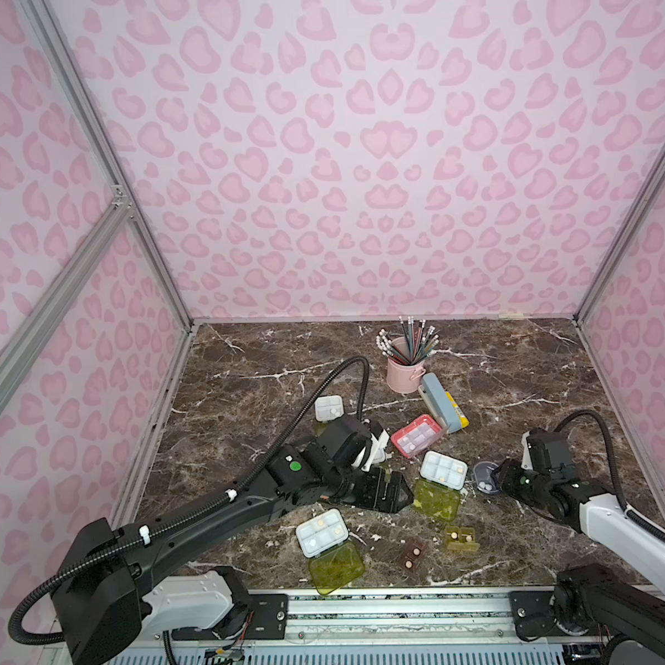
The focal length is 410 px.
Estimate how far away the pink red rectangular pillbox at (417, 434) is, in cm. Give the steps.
Edge pixels: (396, 448), (438, 421)
True span ≈ 12.1 cm
Span in pixels = sqrt((438 - 396)^2 + (448 - 421)^2) = 50 px
Depth = focal length * true span / span in pixels = 410 * 12.1 / 50 = 99.2 cm
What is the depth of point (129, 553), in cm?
42.3
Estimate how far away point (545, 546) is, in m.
0.83
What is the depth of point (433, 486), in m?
0.91
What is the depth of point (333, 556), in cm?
82.0
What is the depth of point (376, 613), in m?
0.76
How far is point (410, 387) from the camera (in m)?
1.05
